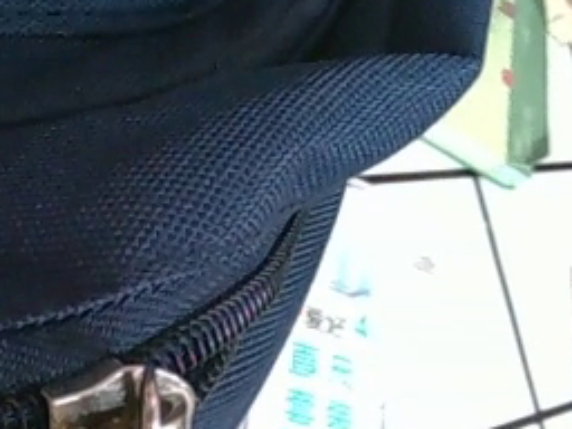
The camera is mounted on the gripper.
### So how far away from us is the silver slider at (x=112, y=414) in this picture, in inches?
3.3 in

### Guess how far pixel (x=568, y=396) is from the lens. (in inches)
14.9 in

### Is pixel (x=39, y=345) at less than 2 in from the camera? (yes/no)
no

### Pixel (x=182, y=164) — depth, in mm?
101 mm

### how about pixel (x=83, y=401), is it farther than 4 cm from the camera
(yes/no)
yes

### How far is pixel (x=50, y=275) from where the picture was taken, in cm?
9.2 cm

